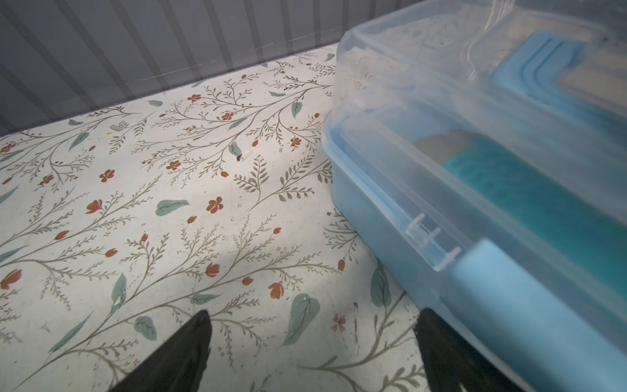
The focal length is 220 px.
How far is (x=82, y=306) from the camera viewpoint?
16.8 cm

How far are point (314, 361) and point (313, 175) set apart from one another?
14.5 centimetres

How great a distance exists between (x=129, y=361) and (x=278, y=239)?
12.3 centimetres

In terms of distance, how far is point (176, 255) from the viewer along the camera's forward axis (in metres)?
0.19

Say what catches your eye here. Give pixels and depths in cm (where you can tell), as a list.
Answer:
- box (475, 203)
- tiny scrap (243, 157): 24.5 cm

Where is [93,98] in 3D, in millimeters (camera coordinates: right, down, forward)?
(-352, -145, 350)

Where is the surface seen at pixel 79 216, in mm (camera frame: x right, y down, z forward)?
(-230, 19, 216)

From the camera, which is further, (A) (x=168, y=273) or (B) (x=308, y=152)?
(B) (x=308, y=152)

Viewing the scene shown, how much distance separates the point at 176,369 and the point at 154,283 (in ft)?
0.43

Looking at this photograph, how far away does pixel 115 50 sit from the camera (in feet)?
1.05

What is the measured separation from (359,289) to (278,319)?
0.198ft

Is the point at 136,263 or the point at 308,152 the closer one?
the point at 136,263

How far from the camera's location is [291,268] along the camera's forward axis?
0.566 ft

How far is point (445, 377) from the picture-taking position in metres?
0.08

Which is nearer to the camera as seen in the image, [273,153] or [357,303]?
[357,303]

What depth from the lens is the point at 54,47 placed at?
0.972 feet

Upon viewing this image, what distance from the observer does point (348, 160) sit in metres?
0.14

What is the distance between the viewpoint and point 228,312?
15.9 cm
